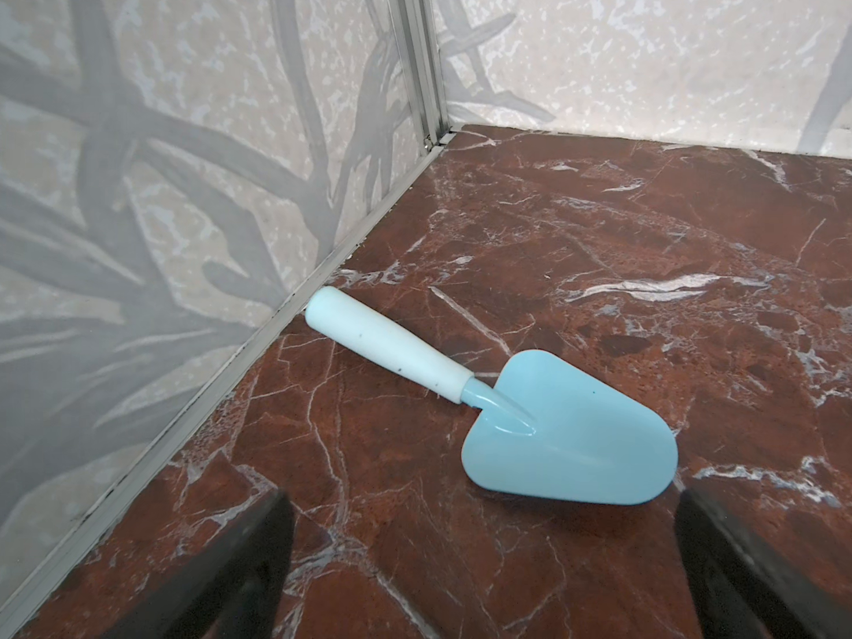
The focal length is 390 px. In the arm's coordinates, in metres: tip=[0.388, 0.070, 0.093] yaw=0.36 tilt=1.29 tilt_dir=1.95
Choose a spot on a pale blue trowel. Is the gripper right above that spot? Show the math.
Pale blue trowel: pixel (569, 444)
Going straight down, the gripper lands at: (499, 600)
Offset right in the picture ≈ 0.035 m
Offset up in the picture ≈ 0.051 m
Picture right, in the arm's axes = (cos(yaw), sin(yaw)) = (cos(0.36), sin(0.36)) = (0.936, 0.352)
Picture up, in the arm's axes = (-sin(yaw), cos(yaw)) = (-0.352, 0.936)
Move = offset right × picture right + offset up × picture up = 0.035 × (0.936, 0.352) + 0.051 × (-0.352, 0.936) = (0.015, 0.060) m
New position = tip + move = (0.388, 0.070) + (0.015, 0.060) = (0.403, 0.130) m
Length of the move = √(0.015² + 0.060²) = 0.062 m
Lined up (within 0.02 m)? 0.062 ≥ 0.02, so no
